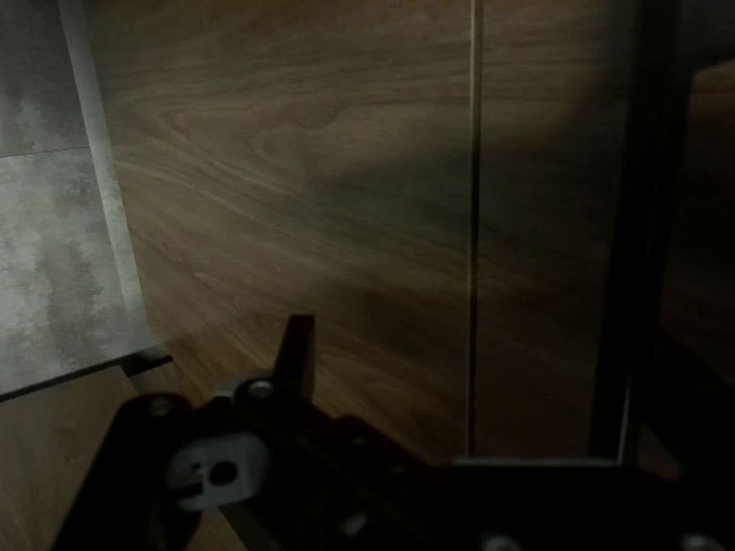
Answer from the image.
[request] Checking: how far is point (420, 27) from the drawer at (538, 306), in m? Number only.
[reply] 0.111
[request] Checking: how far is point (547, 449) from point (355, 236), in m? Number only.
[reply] 0.132
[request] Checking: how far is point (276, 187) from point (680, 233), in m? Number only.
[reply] 0.234
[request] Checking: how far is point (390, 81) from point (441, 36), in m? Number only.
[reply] 0.034
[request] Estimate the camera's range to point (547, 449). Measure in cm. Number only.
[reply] 21.3
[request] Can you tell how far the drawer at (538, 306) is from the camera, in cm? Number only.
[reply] 19.9
